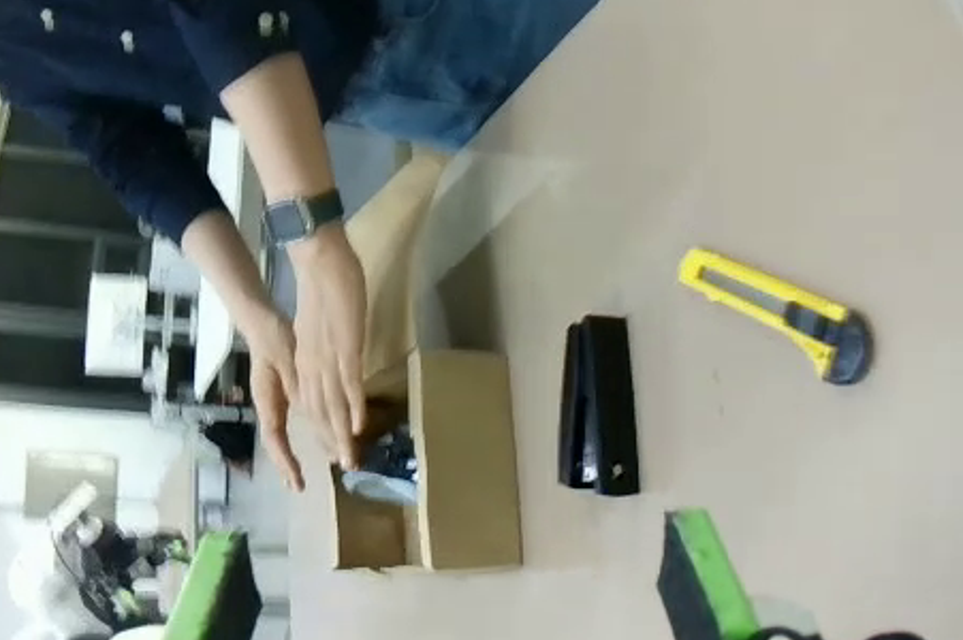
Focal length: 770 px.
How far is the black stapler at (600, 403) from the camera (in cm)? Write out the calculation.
Actual size ~ 11.7 cm
Edges: (600, 316), (600, 493)
Size in pixels = 493 - 316 = 177 px
Depth = focal length * actual size / size in pixels = 770 * 11.7 / 177 = 50.9 cm
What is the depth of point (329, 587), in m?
1.041
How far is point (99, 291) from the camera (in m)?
4.800
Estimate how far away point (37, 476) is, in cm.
550.8
